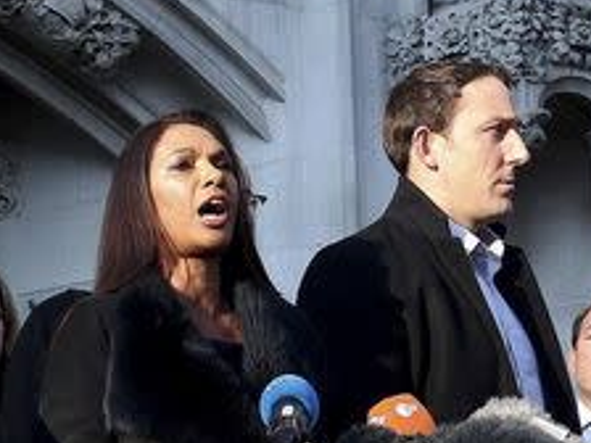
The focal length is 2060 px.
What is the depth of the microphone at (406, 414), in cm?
430.9
